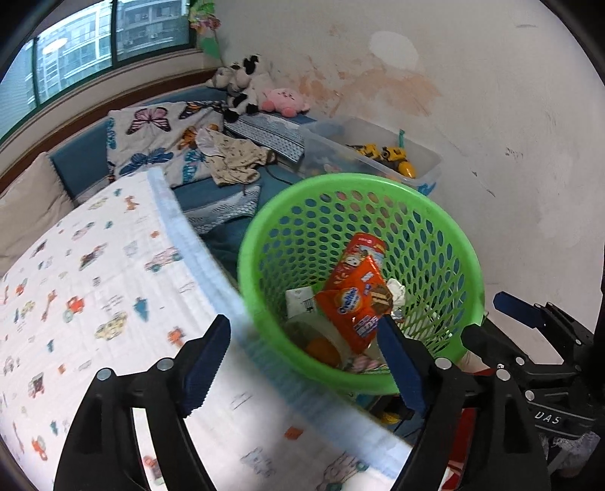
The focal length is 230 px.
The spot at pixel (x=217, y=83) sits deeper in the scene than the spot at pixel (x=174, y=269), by 68 centimeters.
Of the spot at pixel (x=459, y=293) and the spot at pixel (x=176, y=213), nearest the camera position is the spot at pixel (x=459, y=293).
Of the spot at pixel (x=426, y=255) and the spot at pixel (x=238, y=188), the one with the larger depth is the spot at pixel (x=238, y=188).
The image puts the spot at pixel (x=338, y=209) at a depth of 33 centimeters.
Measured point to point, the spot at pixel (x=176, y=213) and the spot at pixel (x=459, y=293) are 39 centimeters apart.
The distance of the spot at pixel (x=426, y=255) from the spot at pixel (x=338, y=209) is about 15 centimeters.
